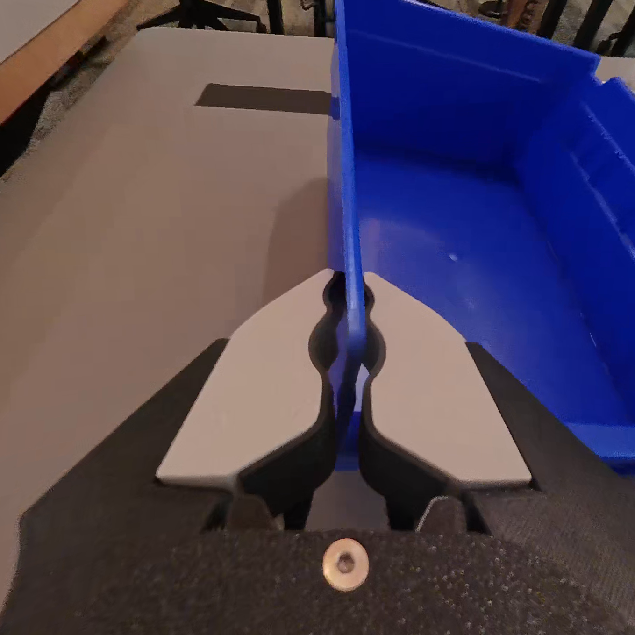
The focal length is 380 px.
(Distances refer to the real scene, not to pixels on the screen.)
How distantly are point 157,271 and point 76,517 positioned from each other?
0.251m

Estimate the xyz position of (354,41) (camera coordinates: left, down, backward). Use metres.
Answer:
(-0.029, -0.205, -0.269)

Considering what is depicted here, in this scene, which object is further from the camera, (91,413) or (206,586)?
(91,413)

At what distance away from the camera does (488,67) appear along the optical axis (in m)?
0.278

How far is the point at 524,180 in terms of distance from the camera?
32.2 centimetres

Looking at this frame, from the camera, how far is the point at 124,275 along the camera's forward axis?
0.949 ft

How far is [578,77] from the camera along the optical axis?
0.271 meters

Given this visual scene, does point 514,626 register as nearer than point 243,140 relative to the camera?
Yes

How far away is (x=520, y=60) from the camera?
0.889 feet

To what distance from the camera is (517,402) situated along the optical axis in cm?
7.5

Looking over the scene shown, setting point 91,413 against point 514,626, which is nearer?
point 514,626

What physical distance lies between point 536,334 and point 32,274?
355 millimetres

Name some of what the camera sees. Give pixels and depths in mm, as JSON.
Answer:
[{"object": "grey table", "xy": [98, 245], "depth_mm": 307}]

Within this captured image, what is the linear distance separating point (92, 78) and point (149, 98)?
1956 millimetres

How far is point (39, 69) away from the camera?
37.3cm

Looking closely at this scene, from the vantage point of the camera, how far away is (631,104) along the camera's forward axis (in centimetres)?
23.1

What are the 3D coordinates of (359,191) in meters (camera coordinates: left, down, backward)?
(-0.034, -0.099, -0.286)

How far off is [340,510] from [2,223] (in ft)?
1.109
